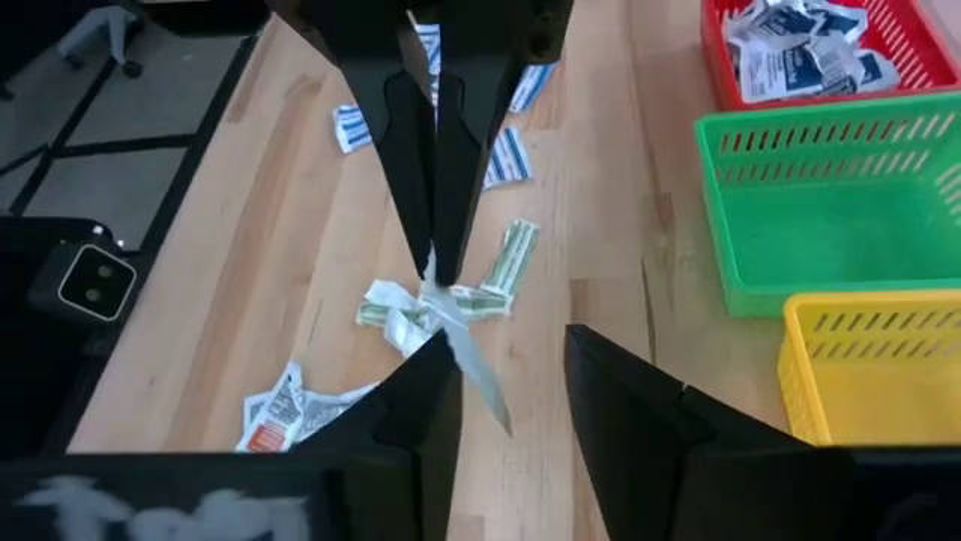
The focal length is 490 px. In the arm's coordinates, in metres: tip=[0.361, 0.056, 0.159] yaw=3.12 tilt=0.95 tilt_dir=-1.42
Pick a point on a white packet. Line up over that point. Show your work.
White packet: at (272, 430)
Going straight down, the gripper lands at: (577, 477)
Error right in the picture: about -0.171 m
Error up in the picture: about 0.029 m
Picture right, in the arm's axes = (cos(yaw), sin(yaw)) = (cos(3.12), sin(3.12)) = (-1.000, 0.022)
Picture up, in the arm's axes = (-sin(yaw), cos(yaw)) = (-0.022, -1.000)
Move = error right * picture right + error up * picture up = -0.171 * (-1.000, 0.022) + 0.029 * (-0.022, -1.000) = (0.170, -0.033) m
Goal = tip + move = (0.361, 0.056) + (0.170, -0.033) = (0.531, 0.023) m
Distance to move = sqrt(0.170^2 + (-0.033)^2) = 0.173 m
Lined up to begin with (within 0.02 m)? 0.173 >= 0.02, so no
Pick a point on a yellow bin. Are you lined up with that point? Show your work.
Yellow bin: at (868, 362)
Going straight down, the gripper lands at: (577, 477)
Error right in the picture: about 0.150 m
Error up in the picture: about 0.048 m
Picture right, in the arm's axes = (cos(yaw), sin(yaw)) = (cos(3.12), sin(3.12)) = (-1.000, 0.022)
Picture up, in the arm's axes = (-sin(yaw), cos(yaw)) = (-0.022, -1.000)
Move = error right * picture right + error up * picture up = 0.150 * (-1.000, 0.022) + 0.048 * (-0.022, -1.000) = (-0.151, -0.045) m
Goal = tip + move = (0.361, 0.056) + (-0.151, -0.045) = (0.210, 0.011) m
Distance to move = sqrt((-0.151)^2 + (-0.045)^2) = 0.158 m
Lined up (within 0.02 m)? 0.158 >= 0.02, so no
